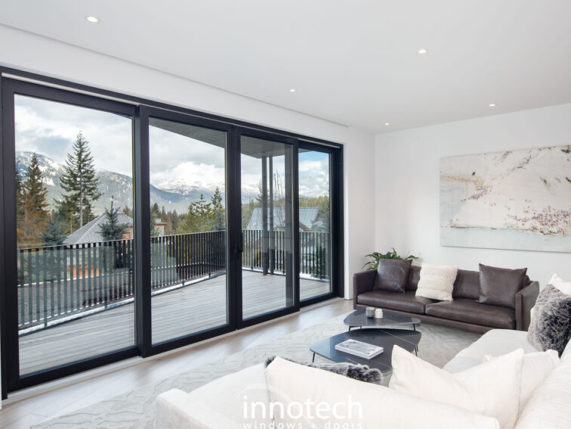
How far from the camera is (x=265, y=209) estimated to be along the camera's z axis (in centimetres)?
489

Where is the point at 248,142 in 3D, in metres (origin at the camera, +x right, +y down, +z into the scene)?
(-0.45, -0.87, 4.68)

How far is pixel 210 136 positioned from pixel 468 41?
2659mm

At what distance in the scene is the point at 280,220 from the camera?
16.7 ft

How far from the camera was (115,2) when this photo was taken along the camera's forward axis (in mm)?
2457

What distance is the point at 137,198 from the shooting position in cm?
364

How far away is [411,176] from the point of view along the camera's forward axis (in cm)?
604

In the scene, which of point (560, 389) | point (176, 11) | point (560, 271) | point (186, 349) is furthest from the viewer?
point (560, 271)

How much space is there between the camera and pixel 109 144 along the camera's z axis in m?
3.53

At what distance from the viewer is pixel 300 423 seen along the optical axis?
1.11 metres

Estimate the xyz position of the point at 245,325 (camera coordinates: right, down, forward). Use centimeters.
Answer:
(-46, 131, 454)

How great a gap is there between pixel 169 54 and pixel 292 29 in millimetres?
1125

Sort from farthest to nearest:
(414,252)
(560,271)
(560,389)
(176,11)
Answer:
1. (414,252)
2. (560,271)
3. (176,11)
4. (560,389)

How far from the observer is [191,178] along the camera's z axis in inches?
161

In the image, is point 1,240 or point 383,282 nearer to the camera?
point 1,240

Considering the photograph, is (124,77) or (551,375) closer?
(551,375)

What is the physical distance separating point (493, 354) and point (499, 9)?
7.45ft

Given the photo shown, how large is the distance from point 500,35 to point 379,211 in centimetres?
386

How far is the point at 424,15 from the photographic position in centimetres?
254

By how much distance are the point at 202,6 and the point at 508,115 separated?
441cm

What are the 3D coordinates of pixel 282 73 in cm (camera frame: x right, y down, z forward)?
(-3, -133, 364)

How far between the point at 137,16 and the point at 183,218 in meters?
1.94

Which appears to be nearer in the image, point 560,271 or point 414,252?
point 560,271
